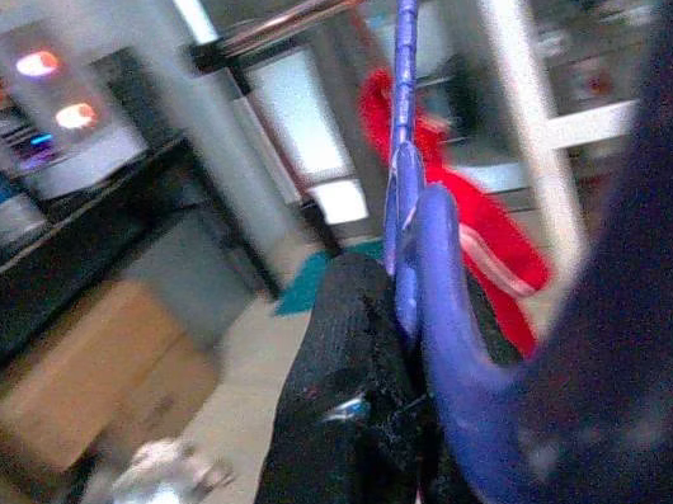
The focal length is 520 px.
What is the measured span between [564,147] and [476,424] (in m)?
1.020

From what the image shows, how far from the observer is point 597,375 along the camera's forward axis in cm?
5.5

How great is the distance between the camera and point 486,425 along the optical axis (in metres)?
0.063

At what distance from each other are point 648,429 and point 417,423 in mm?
25

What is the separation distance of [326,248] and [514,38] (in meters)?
0.587

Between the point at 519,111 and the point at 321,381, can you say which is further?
the point at 519,111

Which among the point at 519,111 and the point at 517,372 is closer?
the point at 517,372

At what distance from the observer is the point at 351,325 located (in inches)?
2.67

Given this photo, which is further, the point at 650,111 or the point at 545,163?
the point at 545,163

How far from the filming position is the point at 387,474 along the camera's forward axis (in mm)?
61

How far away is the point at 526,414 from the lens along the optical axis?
0.060 metres

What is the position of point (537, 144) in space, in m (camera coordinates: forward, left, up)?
(0.976, -0.388, 0.209)

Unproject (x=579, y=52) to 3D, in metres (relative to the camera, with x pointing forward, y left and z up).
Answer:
(0.909, -0.440, 0.361)

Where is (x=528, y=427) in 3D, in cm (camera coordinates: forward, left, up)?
(6.0, -2.2, -2.0)

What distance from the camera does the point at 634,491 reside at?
5.3 cm

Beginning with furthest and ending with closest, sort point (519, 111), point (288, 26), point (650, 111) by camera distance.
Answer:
point (519, 111) → point (288, 26) → point (650, 111)

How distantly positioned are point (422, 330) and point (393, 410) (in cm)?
1.3

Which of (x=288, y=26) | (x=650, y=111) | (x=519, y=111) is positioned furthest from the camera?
(x=519, y=111)

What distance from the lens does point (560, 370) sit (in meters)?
0.057

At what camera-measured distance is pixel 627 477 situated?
5.3cm

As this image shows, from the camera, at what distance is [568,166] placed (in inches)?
39.07

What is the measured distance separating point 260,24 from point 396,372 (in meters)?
0.421
